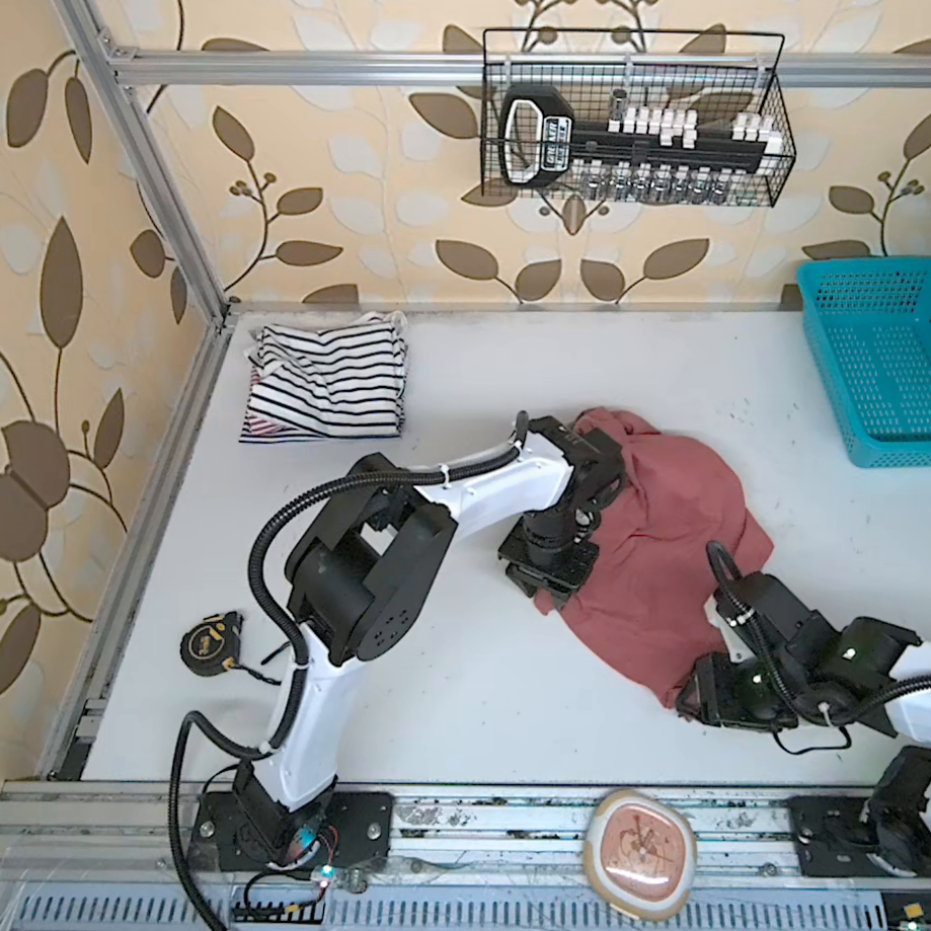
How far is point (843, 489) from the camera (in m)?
1.046
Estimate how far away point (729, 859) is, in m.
0.743
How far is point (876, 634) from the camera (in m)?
0.619
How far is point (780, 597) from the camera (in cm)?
67.2
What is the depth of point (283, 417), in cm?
100.3
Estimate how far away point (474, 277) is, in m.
1.214
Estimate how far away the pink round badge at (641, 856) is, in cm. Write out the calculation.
Actual size ≈ 10.8 cm
Opposite edges: (585, 856), (697, 856)
Apparent size = 697 − 585 = 112 px
Focal length ≈ 750 px
Depth = focal length × actual size / apparent size = 750 × 10.8 / 112 = 72.3 cm
